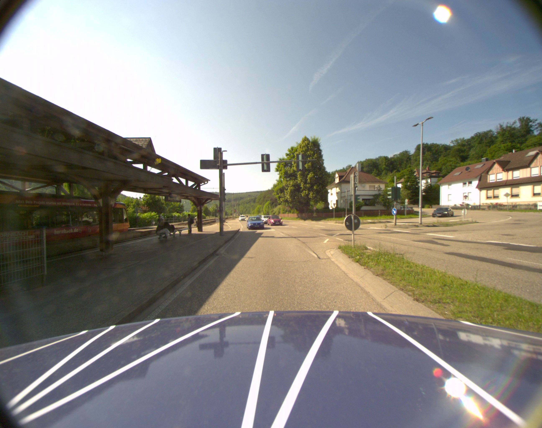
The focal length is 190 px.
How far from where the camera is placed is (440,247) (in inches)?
306

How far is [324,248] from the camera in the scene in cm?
828

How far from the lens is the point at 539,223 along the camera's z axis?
14.9 meters

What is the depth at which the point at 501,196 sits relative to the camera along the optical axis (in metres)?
36.1

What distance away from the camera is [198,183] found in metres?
17.2

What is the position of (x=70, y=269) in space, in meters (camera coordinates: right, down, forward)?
(-6.86, 1.82, 6.47)

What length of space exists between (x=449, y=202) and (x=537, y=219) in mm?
33146

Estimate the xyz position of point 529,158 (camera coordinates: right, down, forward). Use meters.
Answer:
(43.46, -9.75, 32.08)

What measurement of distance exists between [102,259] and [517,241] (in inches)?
698

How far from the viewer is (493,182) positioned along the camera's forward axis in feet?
122

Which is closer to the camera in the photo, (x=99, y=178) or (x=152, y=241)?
(x=99, y=178)

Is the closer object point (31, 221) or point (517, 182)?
point (31, 221)

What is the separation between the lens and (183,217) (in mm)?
50548

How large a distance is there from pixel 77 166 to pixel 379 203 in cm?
4217

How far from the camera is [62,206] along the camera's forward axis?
13.5m

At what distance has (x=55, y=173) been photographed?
17.9 ft

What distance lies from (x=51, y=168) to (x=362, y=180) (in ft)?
153

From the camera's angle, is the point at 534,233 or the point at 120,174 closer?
the point at 120,174

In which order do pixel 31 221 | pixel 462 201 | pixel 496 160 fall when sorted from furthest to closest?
pixel 462 201 > pixel 496 160 > pixel 31 221

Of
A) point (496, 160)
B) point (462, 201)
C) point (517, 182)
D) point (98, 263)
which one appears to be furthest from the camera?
point (462, 201)

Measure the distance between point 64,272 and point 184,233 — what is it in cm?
1147

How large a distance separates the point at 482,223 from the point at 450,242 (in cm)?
1265

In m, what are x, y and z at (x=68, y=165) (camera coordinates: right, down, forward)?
(-5.13, -1.28, 4.80)
